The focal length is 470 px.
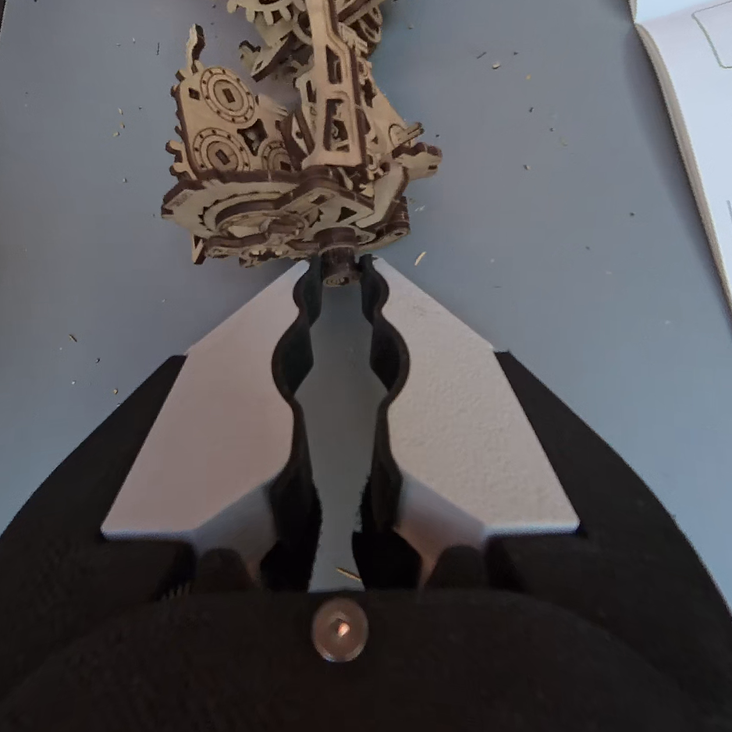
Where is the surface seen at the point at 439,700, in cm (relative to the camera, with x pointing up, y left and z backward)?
(-3.1, -0.7, -5.0)

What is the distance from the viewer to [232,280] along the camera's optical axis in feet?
0.582

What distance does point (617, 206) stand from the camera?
14.4 centimetres

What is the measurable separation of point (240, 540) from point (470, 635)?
34mm

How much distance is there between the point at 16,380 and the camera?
0.659 feet

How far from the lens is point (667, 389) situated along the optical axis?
13.7 cm

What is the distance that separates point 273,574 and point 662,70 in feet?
0.657

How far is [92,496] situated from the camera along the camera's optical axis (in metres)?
0.070

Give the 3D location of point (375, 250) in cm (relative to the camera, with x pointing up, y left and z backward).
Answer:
(4.2, -0.3, -16.1)

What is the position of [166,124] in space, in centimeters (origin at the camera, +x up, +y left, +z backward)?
(11.0, 9.0, -19.3)

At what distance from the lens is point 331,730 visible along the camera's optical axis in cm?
4.8

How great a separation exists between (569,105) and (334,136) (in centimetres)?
9.4

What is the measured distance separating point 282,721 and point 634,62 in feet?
0.623

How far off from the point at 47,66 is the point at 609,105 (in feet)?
0.868

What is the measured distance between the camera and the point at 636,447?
0.455ft

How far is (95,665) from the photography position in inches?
2.02

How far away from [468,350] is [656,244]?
0.280 ft

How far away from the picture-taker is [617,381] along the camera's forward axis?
141 mm
